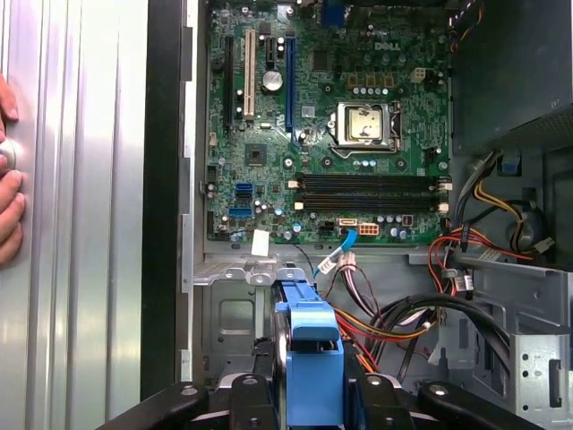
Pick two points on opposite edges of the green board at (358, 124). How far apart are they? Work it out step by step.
Real size ≈ 24.6 cm
Endpoints: (208, 122), (447, 126)
Apparent size = sqrt((447 - 208)^2 + (126 - 122)^2) = 239 px
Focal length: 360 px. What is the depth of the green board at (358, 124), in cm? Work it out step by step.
Depth = focal length * real size / apparent size = 360 * 24.6 / 239 = 37.1 cm
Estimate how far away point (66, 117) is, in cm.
36.8
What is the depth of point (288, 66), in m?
0.356
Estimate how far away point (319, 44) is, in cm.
36.4
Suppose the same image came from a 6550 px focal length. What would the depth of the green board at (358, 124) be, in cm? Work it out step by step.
Depth = focal length * real size / apparent size = 6550 * 24.6 / 239 = 674.2 cm
